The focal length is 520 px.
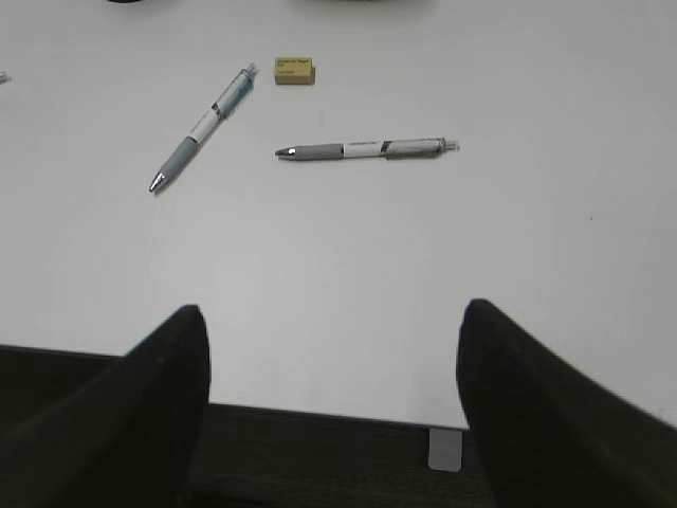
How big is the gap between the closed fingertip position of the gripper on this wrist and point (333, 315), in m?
0.240

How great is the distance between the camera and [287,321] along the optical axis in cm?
35.9

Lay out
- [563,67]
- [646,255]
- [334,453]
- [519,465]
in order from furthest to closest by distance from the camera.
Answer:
[334,453] > [563,67] > [646,255] > [519,465]

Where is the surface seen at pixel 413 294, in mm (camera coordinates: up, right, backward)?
(-42, 51, -364)

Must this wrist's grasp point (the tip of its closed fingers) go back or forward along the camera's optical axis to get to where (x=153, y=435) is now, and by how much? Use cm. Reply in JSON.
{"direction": "back", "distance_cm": 3.2}

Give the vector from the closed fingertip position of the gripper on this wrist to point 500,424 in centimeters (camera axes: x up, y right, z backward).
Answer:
(-1.0, 3.1, 2.4)

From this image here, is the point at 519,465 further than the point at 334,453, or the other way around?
the point at 334,453

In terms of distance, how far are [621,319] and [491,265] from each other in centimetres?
9.1

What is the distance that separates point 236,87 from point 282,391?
10.01 inches

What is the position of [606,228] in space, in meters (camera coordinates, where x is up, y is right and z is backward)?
(0.005, 0.195, -0.384)

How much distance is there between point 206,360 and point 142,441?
0.036 m

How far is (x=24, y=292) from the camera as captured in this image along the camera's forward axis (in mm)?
374

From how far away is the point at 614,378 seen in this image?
33.6 cm

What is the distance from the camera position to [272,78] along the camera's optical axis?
1.495ft

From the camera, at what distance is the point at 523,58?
0.457m

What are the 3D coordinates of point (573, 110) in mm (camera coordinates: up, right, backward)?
(102, 193, -432)

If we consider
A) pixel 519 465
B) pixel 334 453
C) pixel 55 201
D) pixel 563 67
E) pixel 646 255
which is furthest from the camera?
pixel 334 453

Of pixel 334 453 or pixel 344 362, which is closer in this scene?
pixel 344 362

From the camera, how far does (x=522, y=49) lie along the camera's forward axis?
46.2 cm

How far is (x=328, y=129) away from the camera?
0.430 metres

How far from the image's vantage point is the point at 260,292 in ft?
1.209

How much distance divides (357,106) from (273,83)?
0.077 m

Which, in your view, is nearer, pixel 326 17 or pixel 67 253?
pixel 67 253

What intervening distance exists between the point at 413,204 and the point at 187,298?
0.590 feet

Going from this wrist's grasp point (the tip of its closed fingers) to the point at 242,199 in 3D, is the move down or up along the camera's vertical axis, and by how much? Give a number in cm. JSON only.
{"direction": "up", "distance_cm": 5.3}

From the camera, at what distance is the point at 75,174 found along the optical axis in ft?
1.367

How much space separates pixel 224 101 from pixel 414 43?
177mm
